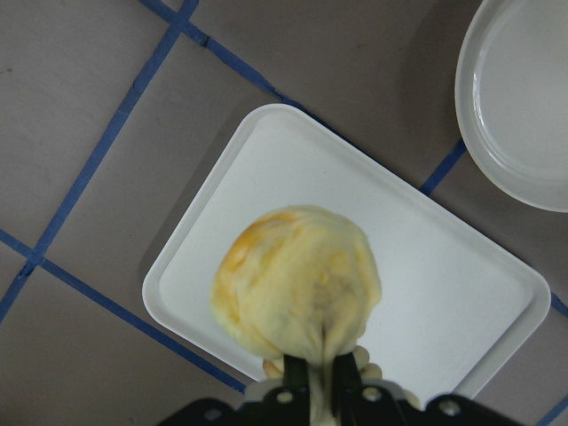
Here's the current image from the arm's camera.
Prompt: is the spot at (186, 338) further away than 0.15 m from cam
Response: yep

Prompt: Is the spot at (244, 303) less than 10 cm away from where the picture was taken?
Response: nope

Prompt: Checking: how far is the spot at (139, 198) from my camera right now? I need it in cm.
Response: 35.0

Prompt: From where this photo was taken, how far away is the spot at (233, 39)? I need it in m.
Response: 0.319

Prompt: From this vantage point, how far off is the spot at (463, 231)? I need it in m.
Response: 0.347

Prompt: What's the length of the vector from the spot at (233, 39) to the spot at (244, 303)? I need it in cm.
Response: 23.3

